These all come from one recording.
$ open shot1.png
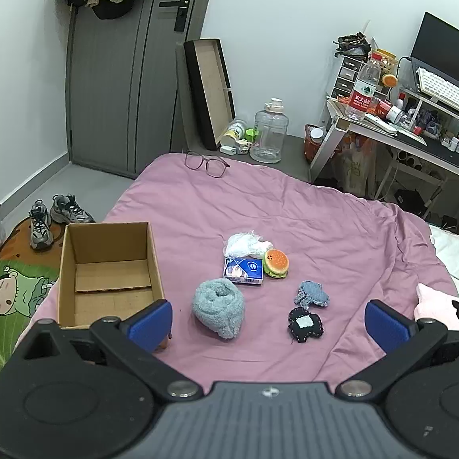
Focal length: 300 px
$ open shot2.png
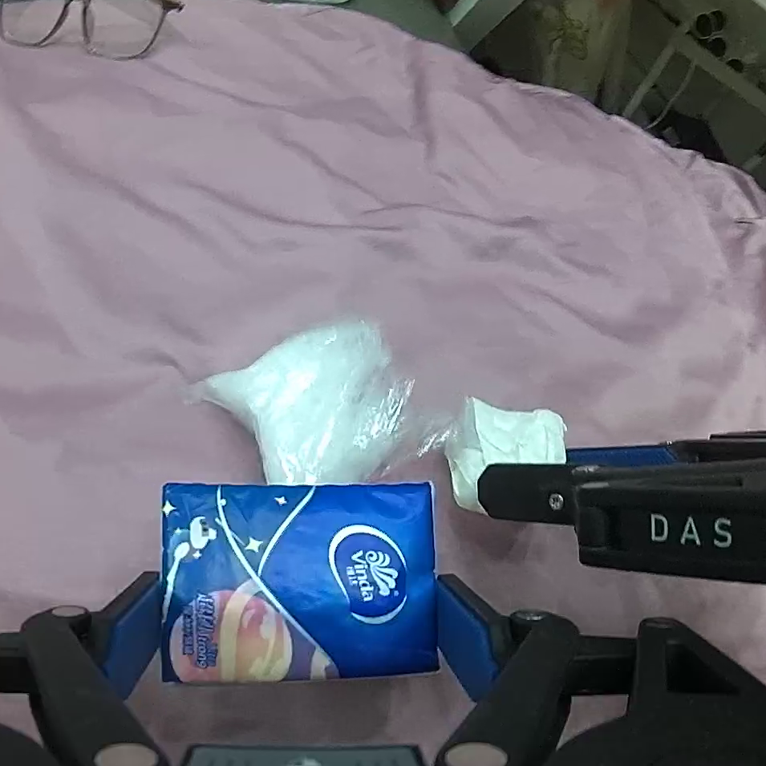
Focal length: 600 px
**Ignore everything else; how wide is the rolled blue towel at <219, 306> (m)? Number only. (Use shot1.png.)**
0.090

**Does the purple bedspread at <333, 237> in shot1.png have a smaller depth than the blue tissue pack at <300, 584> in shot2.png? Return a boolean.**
False

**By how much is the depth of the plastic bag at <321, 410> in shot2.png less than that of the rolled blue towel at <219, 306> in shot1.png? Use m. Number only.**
0.235

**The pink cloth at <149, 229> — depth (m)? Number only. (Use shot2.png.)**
0.262

